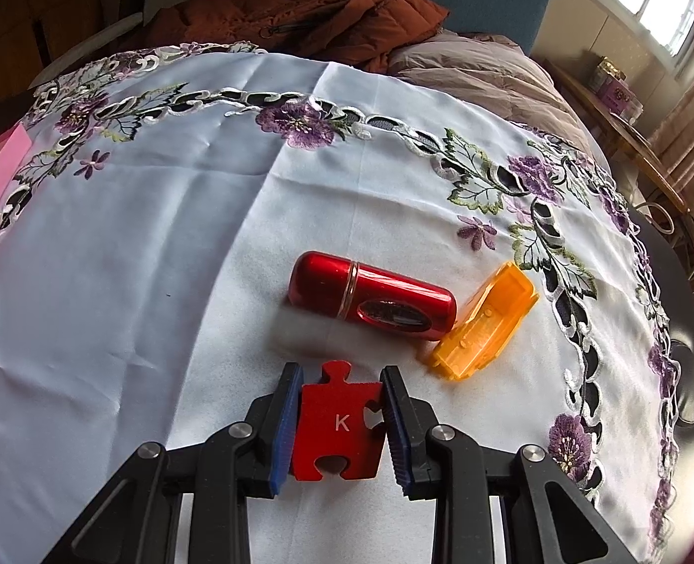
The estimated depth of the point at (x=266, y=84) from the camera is 8.6 in.
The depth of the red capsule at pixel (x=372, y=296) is 4.7 in.
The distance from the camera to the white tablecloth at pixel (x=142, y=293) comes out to 4.7 in.
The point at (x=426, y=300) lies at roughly 4.8 in from the camera.
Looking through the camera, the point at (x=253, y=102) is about 7.9 in away.
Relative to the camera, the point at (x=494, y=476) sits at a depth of 2.5 in.
